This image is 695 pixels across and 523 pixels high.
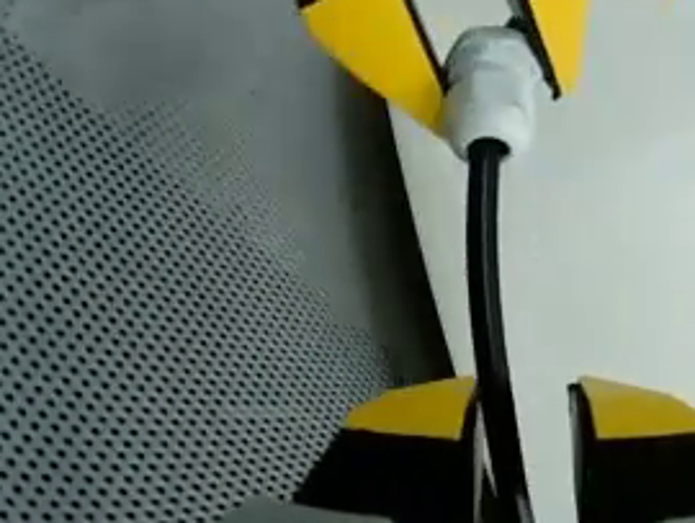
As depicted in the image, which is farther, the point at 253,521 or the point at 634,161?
the point at 634,161

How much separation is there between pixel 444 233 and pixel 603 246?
0.215 feet

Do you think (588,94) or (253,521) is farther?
(588,94)

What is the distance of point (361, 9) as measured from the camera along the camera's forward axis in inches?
3.90

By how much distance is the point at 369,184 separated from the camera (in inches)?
9.93

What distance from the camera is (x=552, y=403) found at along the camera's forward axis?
0.191m

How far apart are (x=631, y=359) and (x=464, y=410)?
0.393 feet

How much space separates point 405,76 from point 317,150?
0.152 meters

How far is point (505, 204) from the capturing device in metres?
0.217

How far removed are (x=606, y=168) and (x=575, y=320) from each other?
6.7cm

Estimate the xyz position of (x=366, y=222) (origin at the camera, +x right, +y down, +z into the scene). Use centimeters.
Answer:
(0.9, -1.7, 24.5)

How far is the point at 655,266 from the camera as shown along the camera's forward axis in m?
0.188

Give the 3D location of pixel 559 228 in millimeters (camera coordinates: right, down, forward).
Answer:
(85, -12, 206)

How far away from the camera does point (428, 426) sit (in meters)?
0.093

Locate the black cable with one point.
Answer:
(487, 269)

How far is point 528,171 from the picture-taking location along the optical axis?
0.217 meters

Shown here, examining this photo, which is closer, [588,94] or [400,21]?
[400,21]

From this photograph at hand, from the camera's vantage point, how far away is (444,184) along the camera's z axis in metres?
0.229
